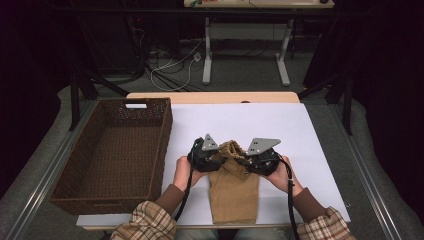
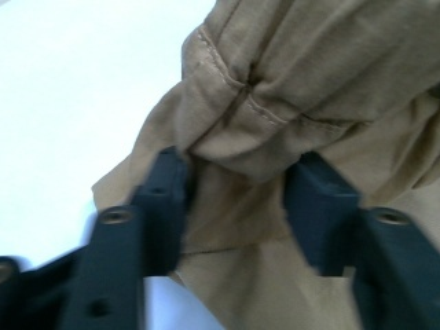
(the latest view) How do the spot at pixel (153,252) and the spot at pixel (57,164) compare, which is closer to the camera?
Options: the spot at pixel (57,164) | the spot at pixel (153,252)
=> the spot at pixel (153,252)
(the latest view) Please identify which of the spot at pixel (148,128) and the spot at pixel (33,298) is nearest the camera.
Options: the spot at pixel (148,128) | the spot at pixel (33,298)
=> the spot at pixel (33,298)
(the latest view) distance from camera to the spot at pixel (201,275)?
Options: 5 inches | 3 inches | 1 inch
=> 5 inches
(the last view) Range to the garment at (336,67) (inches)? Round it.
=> 3 inches
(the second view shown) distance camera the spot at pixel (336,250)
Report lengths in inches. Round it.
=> 3 inches
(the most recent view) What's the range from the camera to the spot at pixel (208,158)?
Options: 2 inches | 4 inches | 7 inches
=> 4 inches
